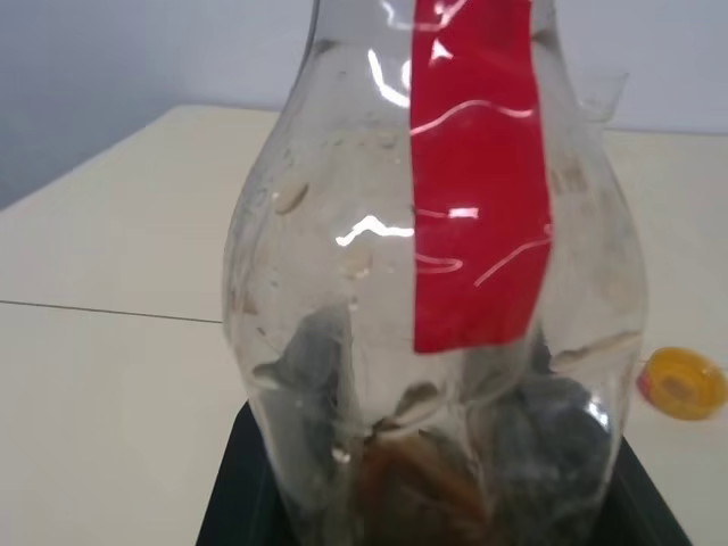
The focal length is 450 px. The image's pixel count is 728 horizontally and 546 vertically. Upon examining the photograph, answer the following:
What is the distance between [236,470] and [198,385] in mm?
174

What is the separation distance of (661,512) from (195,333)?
0.24 m

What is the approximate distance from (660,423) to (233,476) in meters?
0.21

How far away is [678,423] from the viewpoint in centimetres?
20.7

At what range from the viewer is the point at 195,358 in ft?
0.78

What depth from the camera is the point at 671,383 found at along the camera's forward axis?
0.705 ft

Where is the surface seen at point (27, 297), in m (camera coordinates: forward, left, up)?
(0.285, 0.221, -0.014)

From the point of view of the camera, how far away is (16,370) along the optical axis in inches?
9.18

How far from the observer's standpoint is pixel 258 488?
60mm

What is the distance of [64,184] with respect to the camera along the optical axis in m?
0.43

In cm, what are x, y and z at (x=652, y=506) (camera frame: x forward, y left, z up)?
(6.3, -4.0, -3.3)

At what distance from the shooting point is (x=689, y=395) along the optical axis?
21.4cm

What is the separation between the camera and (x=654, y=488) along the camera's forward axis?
0.219 ft

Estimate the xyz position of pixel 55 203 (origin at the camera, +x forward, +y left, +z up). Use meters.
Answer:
(0.399, 0.283, 0.065)

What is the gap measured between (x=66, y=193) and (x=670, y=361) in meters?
0.49

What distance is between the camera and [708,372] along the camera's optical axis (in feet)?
0.73
